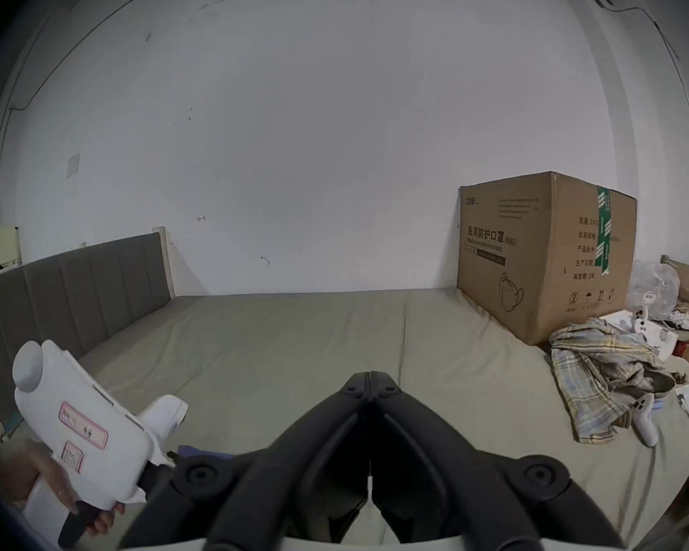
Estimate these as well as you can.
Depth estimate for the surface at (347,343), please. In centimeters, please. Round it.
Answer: 66
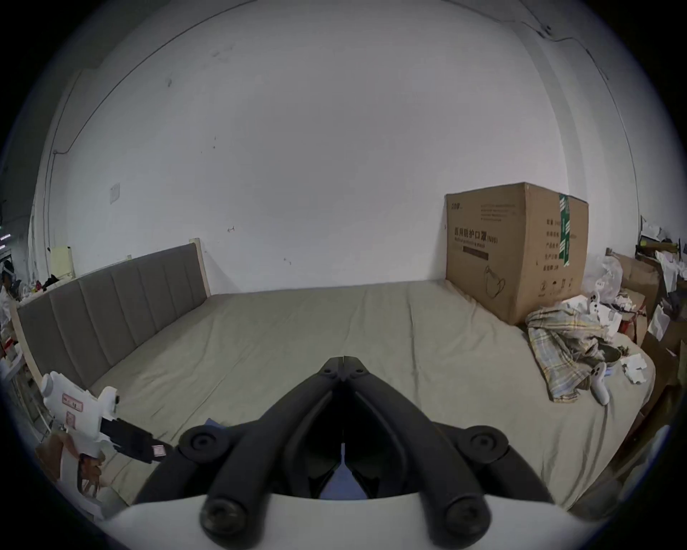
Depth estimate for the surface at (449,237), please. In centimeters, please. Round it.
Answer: 104
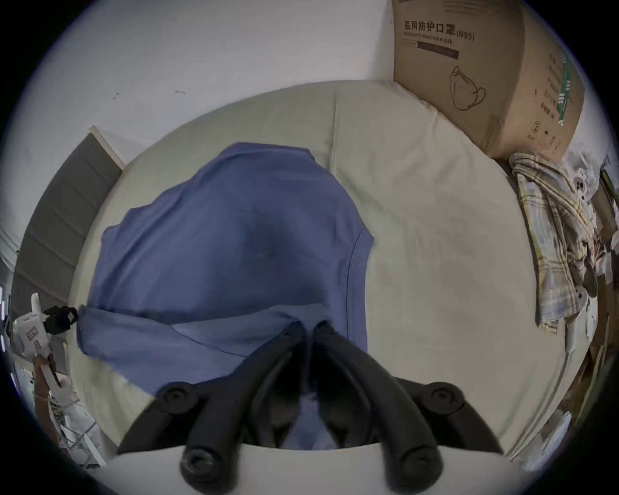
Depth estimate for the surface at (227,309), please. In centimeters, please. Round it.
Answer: 17
